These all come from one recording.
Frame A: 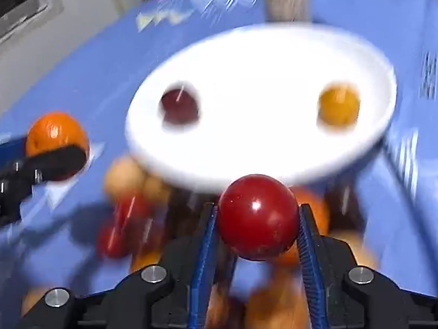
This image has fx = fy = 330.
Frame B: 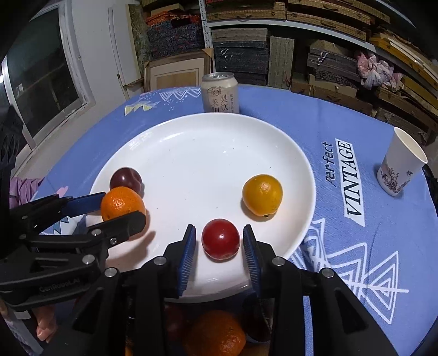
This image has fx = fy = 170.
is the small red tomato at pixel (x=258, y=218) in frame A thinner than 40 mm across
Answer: yes
